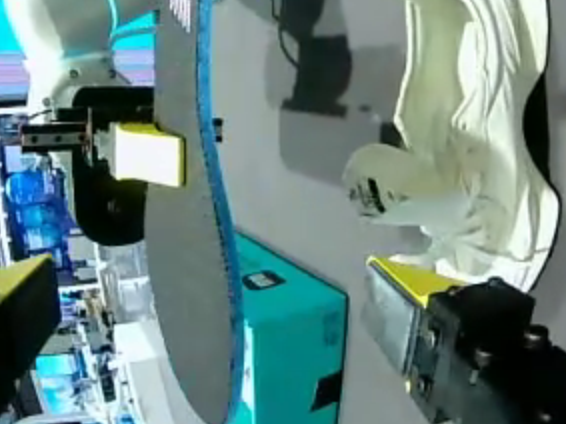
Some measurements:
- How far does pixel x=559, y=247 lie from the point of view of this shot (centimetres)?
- Approximately 29.2 centimeters.
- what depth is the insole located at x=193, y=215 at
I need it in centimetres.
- Approximately 17.1 centimeters.
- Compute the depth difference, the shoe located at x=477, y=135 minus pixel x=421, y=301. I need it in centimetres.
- Approximately 14.9 centimeters.
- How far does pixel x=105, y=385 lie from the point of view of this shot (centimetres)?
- Approximately 523.0 centimeters.
